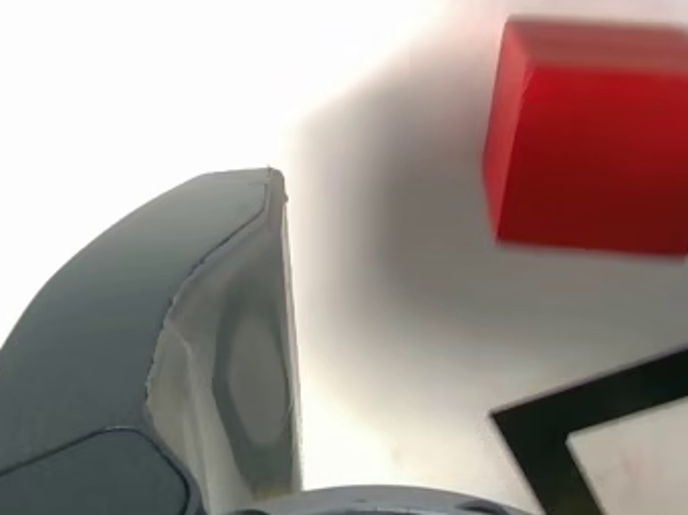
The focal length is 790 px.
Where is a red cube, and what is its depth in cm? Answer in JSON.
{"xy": [610, 112], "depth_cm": 15.4}
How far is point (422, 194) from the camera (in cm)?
20.9
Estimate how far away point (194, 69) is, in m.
0.201
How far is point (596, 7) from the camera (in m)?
0.180
